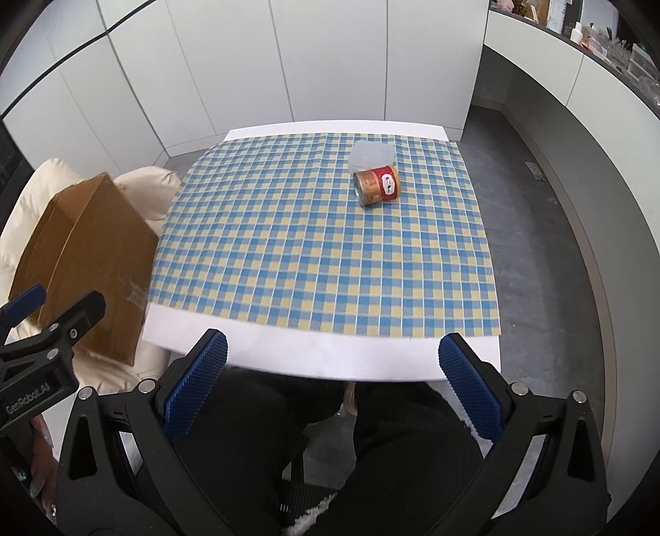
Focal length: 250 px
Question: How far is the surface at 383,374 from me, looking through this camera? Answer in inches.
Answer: Around 11.1 inches

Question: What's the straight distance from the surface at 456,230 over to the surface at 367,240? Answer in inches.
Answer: Around 5.7 inches

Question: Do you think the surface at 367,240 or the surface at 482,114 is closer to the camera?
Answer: The surface at 367,240

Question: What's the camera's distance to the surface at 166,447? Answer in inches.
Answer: Around 1.6 inches

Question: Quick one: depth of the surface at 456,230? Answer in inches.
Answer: Around 14.5 inches

